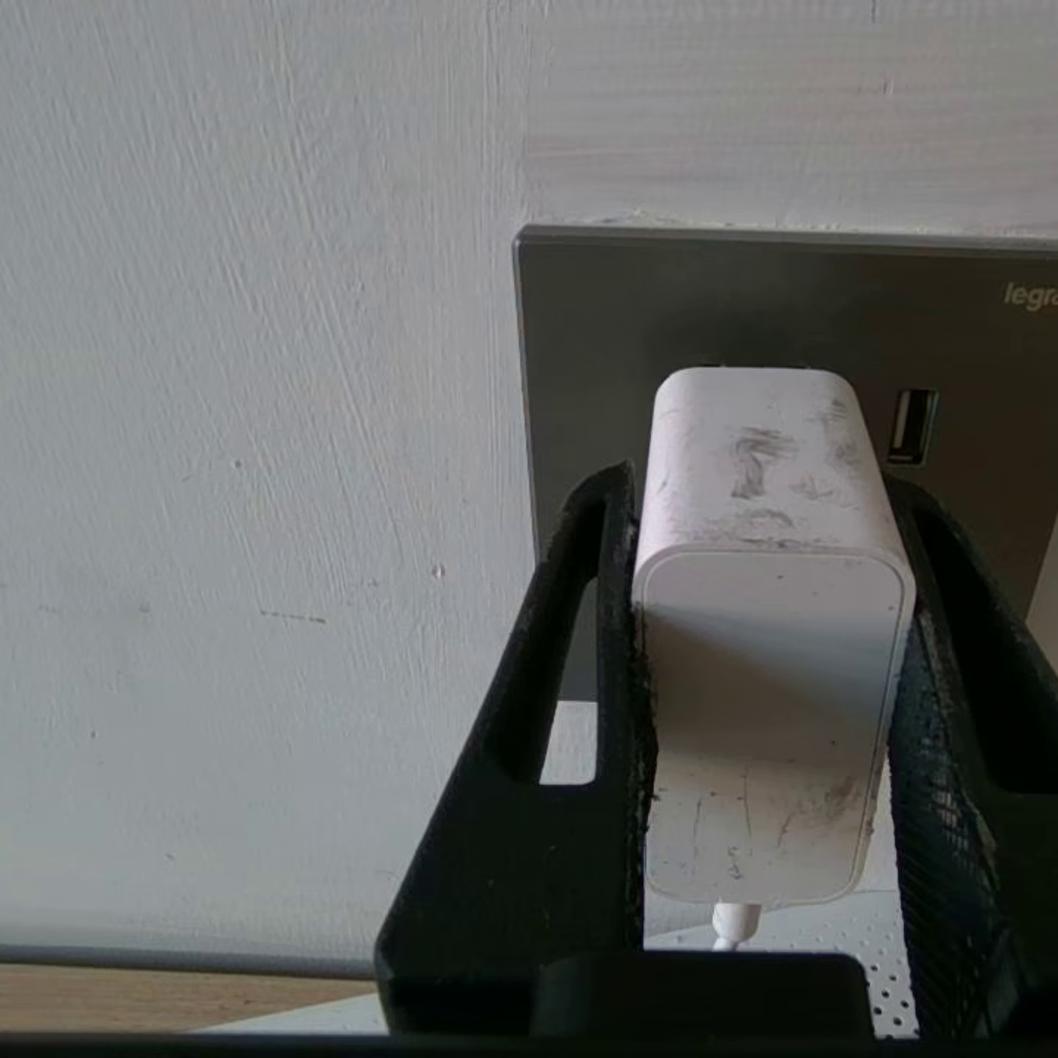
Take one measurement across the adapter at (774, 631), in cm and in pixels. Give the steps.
True span ≈ 7.1 cm
Opposite edges: (774, 369), (774, 908)
Span in the image = 908 − 369 = 539 px
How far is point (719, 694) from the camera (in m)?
0.11
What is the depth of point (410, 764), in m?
0.21
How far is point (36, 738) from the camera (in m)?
0.21
